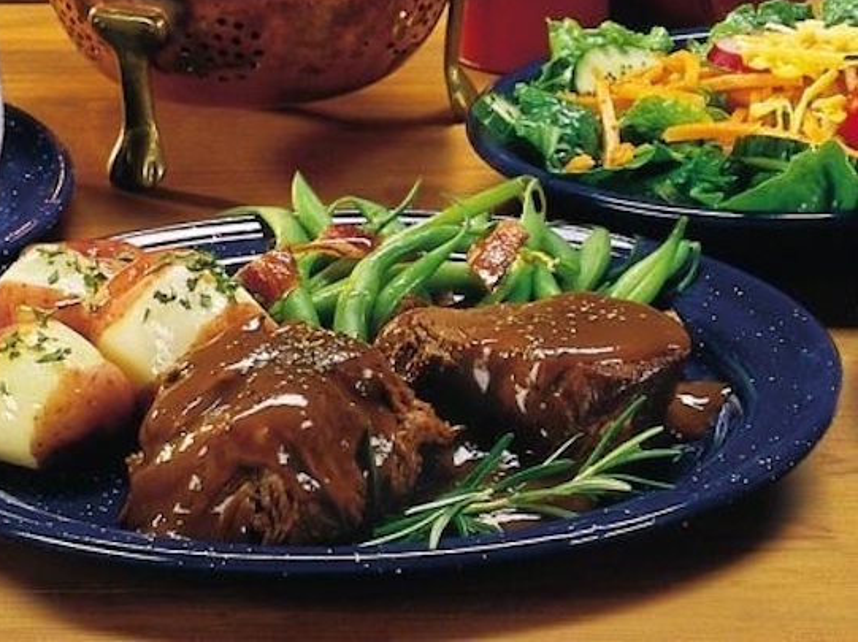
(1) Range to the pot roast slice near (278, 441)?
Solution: About 88.0 cm from the camera.
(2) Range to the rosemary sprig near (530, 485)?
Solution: About 92.0 cm from the camera.
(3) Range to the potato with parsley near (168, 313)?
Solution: About 96.3 cm from the camera.
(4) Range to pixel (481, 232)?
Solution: About 104.7 cm from the camera.
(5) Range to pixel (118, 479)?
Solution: About 94.9 cm from the camera.
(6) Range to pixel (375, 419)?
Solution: About 89.9 cm from the camera.
